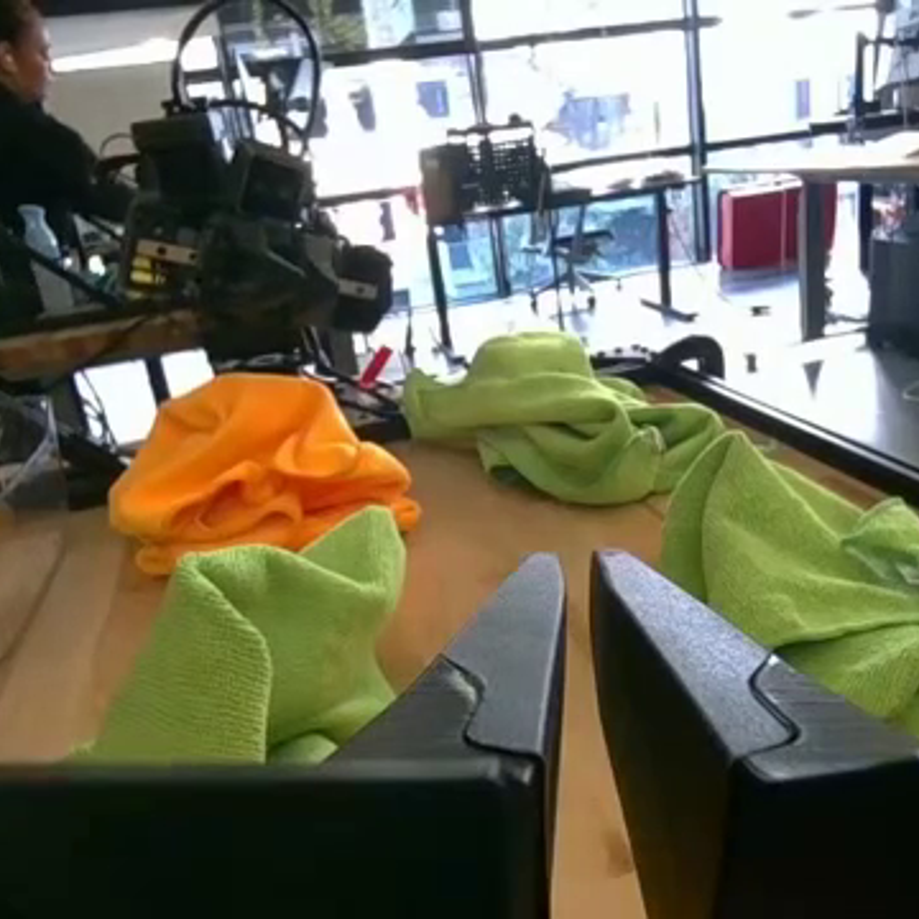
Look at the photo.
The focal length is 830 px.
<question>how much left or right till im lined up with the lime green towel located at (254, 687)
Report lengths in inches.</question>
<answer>left 3.4 inches</answer>
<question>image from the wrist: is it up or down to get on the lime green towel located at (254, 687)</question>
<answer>down</answer>
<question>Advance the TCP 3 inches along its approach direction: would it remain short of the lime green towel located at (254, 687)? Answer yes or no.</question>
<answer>yes</answer>
